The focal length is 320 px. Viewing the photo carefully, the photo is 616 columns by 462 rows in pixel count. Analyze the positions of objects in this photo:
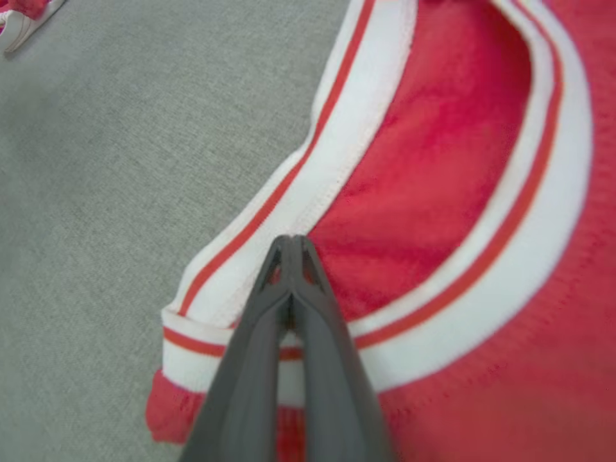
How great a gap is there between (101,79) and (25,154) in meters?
0.062

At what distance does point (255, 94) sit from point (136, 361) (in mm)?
120

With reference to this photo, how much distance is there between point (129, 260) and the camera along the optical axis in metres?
0.126

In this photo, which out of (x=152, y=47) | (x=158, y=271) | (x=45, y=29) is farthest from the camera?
(x=45, y=29)

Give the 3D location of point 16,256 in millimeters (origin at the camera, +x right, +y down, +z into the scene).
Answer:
(-144, 13, 145)

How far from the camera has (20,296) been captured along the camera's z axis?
136 mm

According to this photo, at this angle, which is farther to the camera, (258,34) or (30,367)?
(258,34)

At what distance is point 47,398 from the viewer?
11.7cm

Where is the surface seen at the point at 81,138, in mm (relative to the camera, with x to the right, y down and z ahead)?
(-121, -50, 160)

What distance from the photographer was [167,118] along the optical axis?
5.82 inches

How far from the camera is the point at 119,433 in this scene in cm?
10.5

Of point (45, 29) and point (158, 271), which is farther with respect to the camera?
point (45, 29)

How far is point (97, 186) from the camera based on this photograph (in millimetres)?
144

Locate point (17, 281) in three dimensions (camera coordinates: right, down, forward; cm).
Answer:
(-13.8, 2.4, 13.9)

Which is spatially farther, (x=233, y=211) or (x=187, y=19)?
(x=187, y=19)

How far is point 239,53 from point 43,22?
0.653 feet

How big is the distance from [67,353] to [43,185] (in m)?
0.092

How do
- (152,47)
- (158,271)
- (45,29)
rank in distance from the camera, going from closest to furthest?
1. (158,271)
2. (152,47)
3. (45,29)

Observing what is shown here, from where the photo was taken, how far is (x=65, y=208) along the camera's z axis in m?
0.146

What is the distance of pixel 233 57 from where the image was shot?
0.153 metres

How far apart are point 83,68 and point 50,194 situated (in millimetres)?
87

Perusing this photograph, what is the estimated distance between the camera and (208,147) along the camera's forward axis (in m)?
0.135

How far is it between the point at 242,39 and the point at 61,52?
0.140 meters
